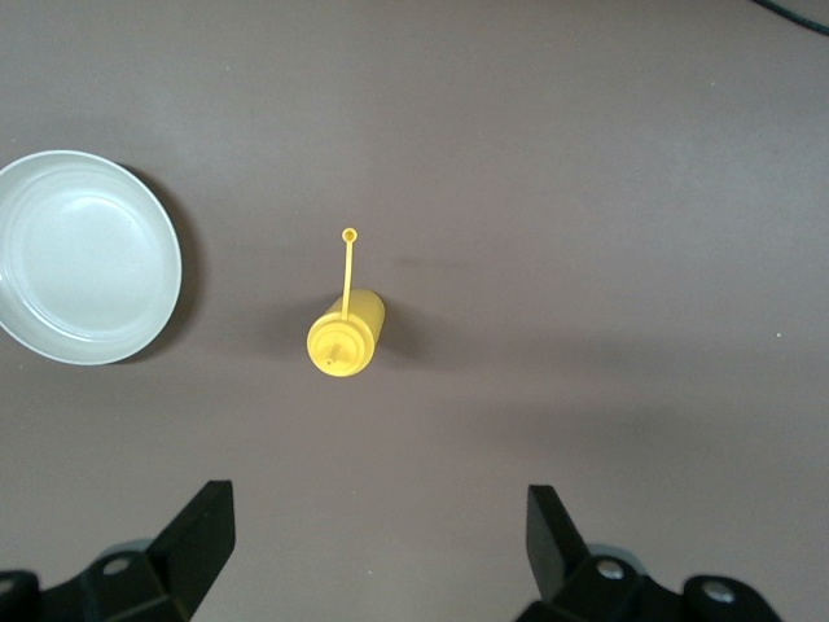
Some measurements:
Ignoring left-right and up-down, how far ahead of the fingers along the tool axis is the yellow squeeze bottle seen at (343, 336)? Around 7.2 inches forward.
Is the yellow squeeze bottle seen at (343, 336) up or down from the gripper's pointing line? It's up.
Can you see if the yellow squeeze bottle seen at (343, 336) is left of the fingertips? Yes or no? yes
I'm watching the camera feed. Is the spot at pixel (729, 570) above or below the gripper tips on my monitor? In the picture, the spot at pixel (729, 570) is below the gripper tips.
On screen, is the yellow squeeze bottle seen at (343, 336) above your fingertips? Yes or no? Yes.
